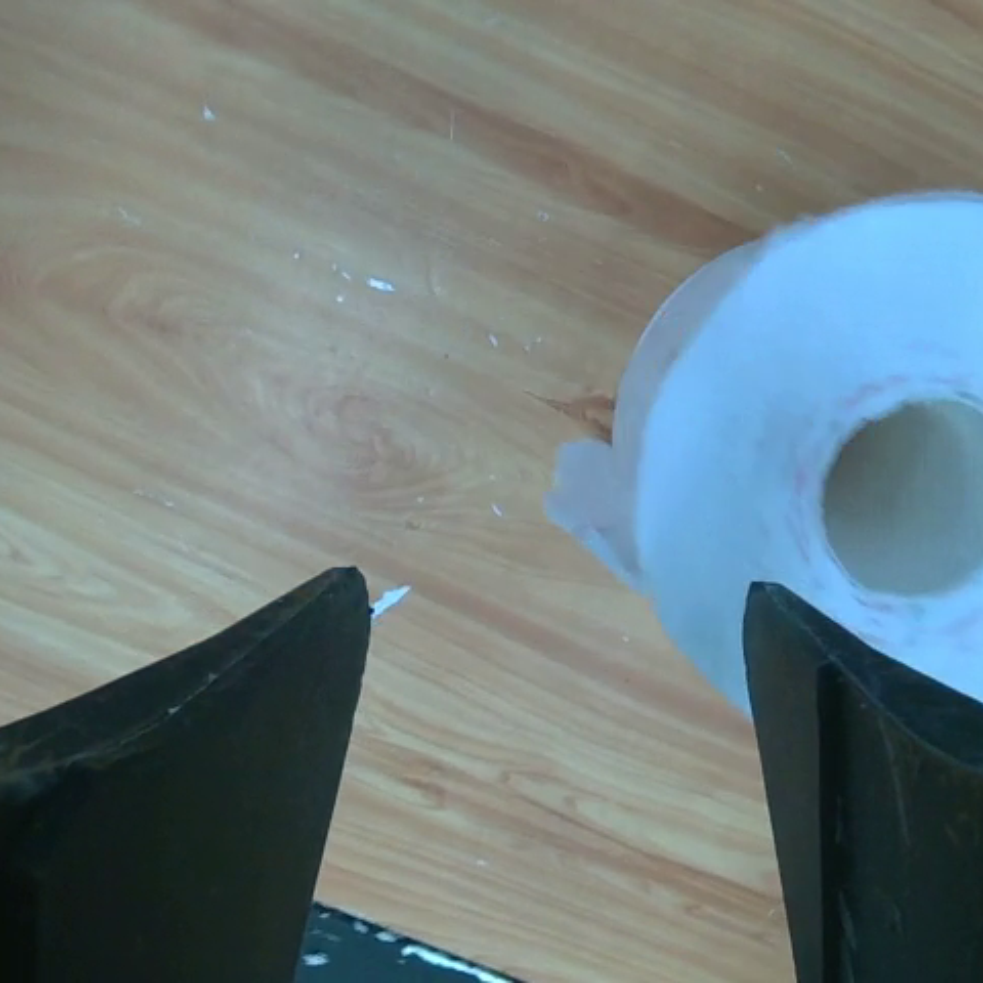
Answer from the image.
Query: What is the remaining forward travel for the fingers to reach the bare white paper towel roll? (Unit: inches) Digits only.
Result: 1.6
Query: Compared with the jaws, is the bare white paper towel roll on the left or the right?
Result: right
